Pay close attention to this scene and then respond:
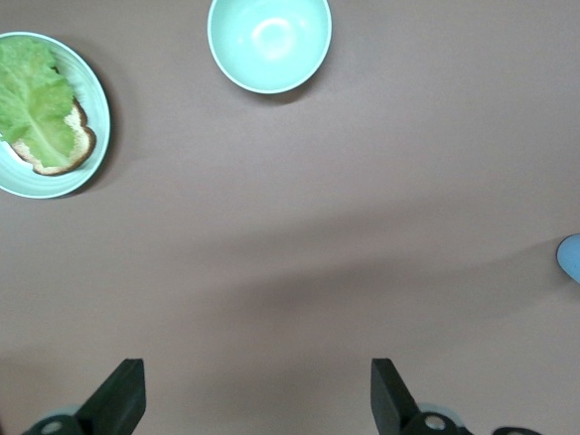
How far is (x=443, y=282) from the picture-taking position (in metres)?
0.51

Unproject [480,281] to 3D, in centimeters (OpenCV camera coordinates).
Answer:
(25.2, 8.5, 51.0)

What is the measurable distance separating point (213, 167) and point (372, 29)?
25.5cm

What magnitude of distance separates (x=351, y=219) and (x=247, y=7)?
281 millimetres

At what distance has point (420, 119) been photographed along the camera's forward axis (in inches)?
18.68

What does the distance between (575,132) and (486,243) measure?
169mm

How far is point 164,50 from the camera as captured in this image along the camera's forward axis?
0.47 m

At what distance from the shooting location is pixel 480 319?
0.52m

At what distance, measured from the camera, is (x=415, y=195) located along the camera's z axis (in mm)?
491

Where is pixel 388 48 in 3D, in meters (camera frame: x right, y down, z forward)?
(0.118, -0.202, 0.460)

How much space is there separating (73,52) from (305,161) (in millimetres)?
307

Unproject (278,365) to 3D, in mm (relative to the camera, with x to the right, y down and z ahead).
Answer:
(-16, 209, 539)

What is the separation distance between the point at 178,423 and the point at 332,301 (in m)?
0.30

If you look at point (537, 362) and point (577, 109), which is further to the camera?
point (537, 362)

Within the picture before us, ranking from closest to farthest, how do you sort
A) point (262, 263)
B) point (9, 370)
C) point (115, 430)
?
point (115, 430) → point (262, 263) → point (9, 370)

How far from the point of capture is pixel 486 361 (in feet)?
1.74

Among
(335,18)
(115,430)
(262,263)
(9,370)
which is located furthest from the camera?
(9,370)

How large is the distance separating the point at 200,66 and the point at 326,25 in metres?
0.16

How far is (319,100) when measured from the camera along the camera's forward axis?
474 millimetres

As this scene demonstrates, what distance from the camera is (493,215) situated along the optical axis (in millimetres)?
494

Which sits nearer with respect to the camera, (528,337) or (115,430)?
(115,430)

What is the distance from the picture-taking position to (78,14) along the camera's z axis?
1.515 ft

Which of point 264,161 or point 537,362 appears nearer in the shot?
point 264,161
